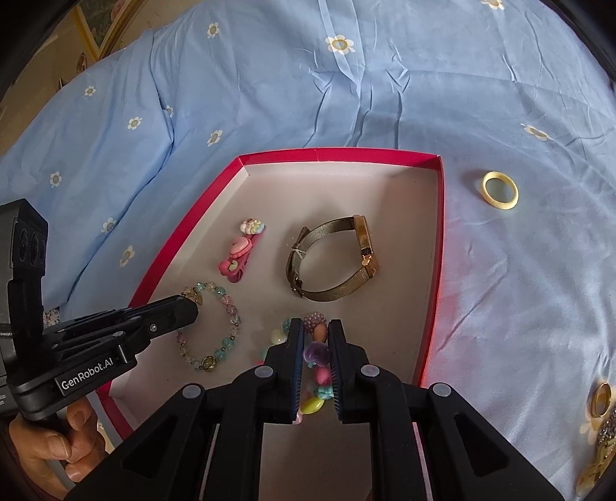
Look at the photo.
Question: camera to the spot at pixel (355, 282) distance pls
I need it in cm.
Answer: Approximately 13 centimeters.

Question: Report the depth difference of the spot at pixel (275, 229) with respect to the spot at pixel (509, 333). I need it in cm.
Answer: Approximately 10 centimeters.

Question: If you stretched a string from the spot at pixel (469, 268) straight to the spot at pixel (275, 229), how long would it be? I need it in cm.
Answer: Approximately 15 centimeters.

Question: Checking: how far is the spot at pixel (469, 268) from my camera right now? I need it in cm.
Answer: Approximately 13 centimeters.

Question: From where this photo was taken, how far away is the spot at pixel (478, 214)? I need it in cm.
Answer: Approximately 15 centimeters.

Question: What's the distance from my viewpoint to the spot at pixel (200, 111)? I need it in cm.
Answer: Approximately 46 centimeters.

